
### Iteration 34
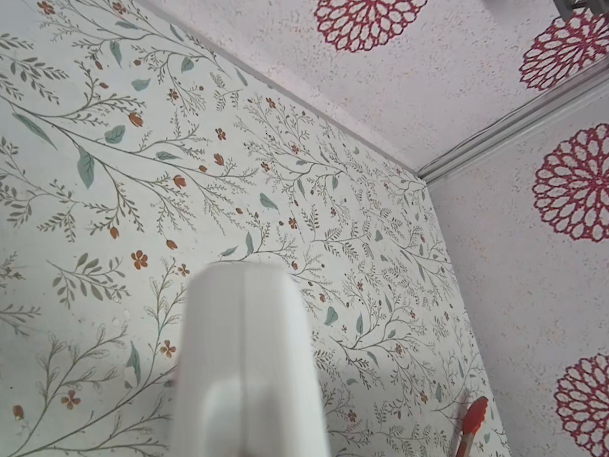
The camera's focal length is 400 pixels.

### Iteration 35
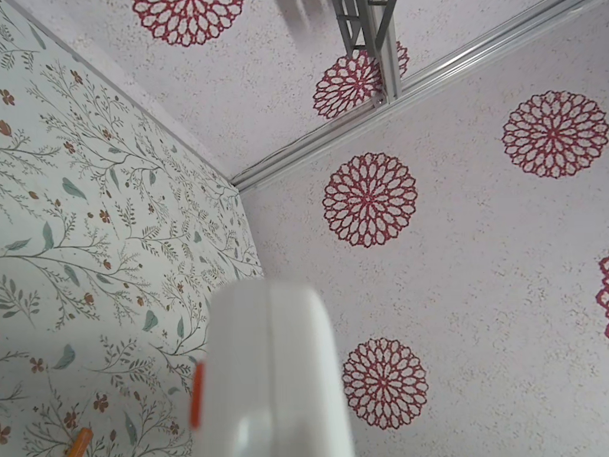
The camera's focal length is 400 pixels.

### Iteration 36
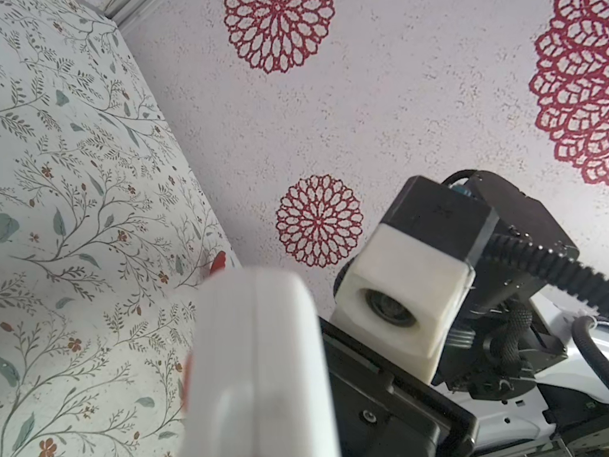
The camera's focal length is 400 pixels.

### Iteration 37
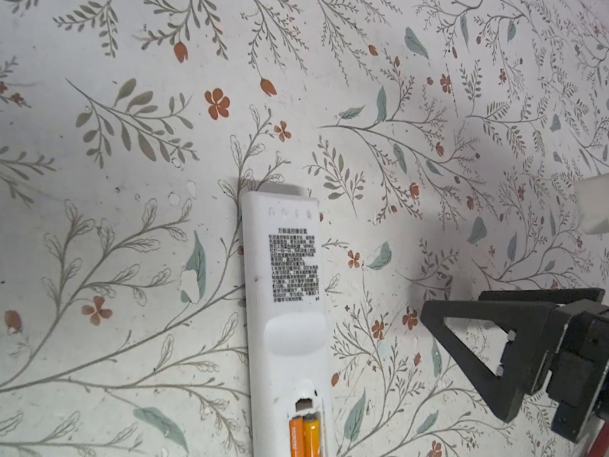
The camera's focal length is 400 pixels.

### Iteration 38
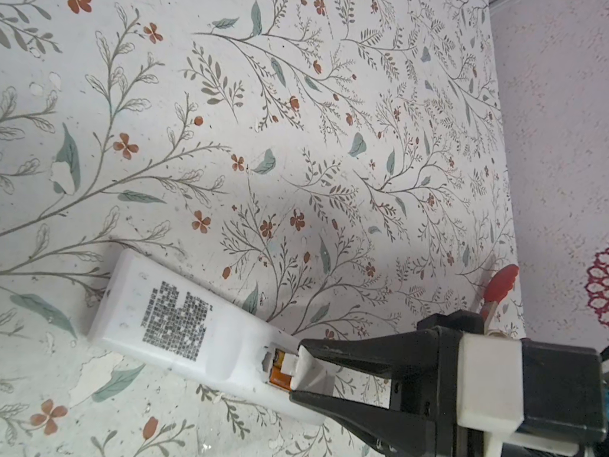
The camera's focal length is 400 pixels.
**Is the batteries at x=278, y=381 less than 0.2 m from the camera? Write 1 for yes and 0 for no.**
0

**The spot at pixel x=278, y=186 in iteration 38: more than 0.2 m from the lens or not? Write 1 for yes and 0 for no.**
1

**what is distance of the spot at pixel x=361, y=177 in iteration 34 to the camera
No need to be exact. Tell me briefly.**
Roughly 0.74 m.

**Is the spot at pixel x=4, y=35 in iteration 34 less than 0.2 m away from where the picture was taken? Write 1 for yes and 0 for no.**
0

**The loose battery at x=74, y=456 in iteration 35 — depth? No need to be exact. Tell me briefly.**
About 0.27 m.

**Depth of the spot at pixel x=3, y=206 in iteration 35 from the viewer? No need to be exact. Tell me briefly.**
About 0.31 m from the camera.

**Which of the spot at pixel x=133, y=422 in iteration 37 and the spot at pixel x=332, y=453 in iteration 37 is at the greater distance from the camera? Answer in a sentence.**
That would be the spot at pixel x=332, y=453 in iteration 37.

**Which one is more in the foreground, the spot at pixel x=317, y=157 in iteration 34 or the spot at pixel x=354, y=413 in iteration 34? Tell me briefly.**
The spot at pixel x=354, y=413 in iteration 34.

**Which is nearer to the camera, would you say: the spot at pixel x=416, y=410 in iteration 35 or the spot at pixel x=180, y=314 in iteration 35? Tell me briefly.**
The spot at pixel x=180, y=314 in iteration 35, I think.

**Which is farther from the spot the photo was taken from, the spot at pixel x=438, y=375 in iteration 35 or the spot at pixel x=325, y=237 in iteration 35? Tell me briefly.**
Probably the spot at pixel x=325, y=237 in iteration 35.

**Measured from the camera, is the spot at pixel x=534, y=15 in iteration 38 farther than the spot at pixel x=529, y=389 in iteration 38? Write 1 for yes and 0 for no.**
1

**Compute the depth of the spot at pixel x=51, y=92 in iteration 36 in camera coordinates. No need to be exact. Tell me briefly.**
Close to 0.47 m.

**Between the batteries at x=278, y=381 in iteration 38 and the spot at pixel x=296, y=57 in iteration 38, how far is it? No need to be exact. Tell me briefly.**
About 0.25 m apart.

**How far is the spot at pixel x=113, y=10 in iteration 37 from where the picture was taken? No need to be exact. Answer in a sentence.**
The camera is 0.20 m from the spot at pixel x=113, y=10 in iteration 37.

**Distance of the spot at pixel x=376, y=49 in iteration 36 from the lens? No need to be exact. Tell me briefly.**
Around 0.74 m.

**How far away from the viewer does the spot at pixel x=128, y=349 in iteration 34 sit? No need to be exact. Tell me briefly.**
0.30 m, roughly.

